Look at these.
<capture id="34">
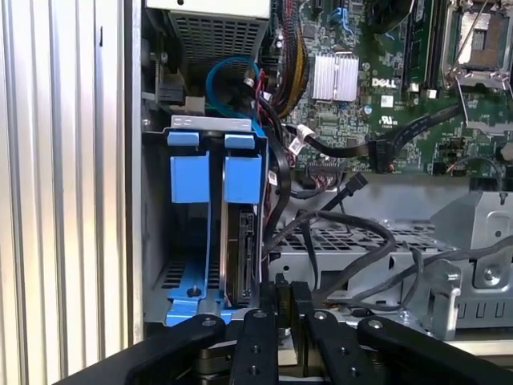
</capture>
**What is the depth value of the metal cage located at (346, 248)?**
27.3 cm

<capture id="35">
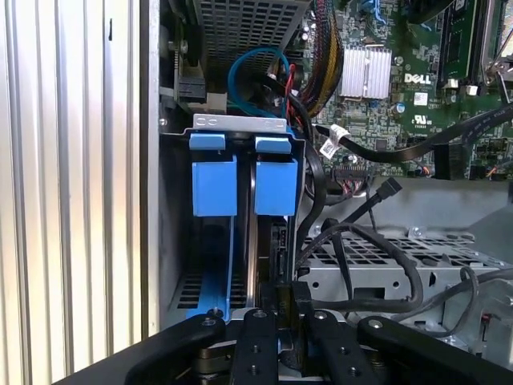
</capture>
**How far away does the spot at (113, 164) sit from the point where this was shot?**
29.2 cm

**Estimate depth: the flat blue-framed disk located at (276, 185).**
15.5 cm

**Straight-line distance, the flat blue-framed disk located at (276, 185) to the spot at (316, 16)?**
12.7 cm

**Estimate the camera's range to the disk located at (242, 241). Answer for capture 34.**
19.1 cm

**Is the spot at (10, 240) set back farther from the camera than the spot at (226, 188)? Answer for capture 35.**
yes

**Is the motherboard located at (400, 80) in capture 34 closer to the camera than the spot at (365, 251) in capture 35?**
no

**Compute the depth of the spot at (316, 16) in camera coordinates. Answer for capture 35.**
20.6 cm

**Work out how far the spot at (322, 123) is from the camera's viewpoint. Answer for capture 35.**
29.4 cm

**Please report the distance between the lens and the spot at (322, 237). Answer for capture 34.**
29.9 cm

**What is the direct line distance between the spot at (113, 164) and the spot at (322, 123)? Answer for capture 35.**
19.8 cm

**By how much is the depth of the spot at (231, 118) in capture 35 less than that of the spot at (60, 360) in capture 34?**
18.5 cm

